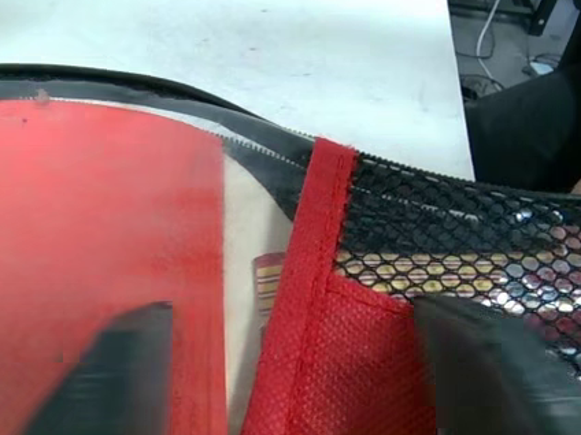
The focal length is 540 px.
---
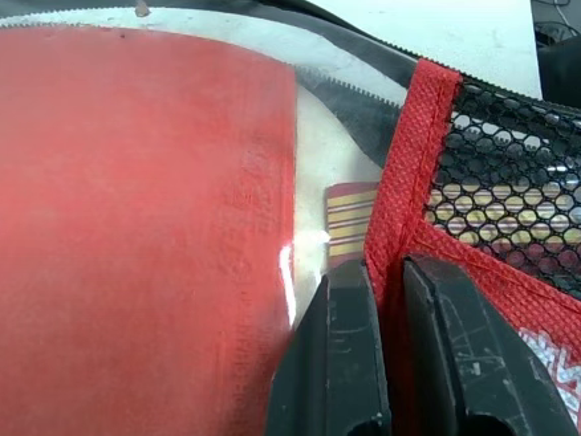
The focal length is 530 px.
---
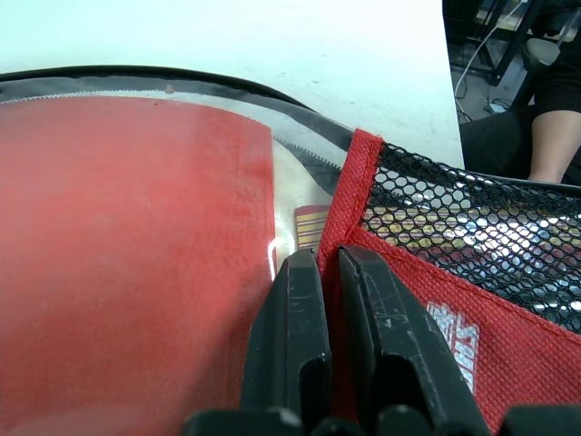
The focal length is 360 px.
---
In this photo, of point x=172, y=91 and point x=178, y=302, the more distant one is point x=172, y=91.
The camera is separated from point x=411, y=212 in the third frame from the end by 12.9 centimetres.
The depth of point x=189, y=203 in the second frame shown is 10.6 centimetres.
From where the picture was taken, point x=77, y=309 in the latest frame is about 8.3 centimetres away.
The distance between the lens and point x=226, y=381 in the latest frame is 8.0 centimetres.
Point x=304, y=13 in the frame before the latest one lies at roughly 14.9 centimetres from the camera.
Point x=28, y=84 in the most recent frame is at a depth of 15.2 centimetres.
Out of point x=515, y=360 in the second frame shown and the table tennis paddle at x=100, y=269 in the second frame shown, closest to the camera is point x=515, y=360 in the second frame shown.
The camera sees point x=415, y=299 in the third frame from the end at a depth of 11.3 centimetres.
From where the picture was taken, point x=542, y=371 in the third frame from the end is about 7.4 centimetres away.
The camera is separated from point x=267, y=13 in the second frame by 14.9 centimetres.
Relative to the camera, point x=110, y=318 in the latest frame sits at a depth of 8.3 centimetres.
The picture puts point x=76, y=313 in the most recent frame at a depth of 8.2 centimetres.
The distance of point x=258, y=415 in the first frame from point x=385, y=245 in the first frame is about 5.0 centimetres.
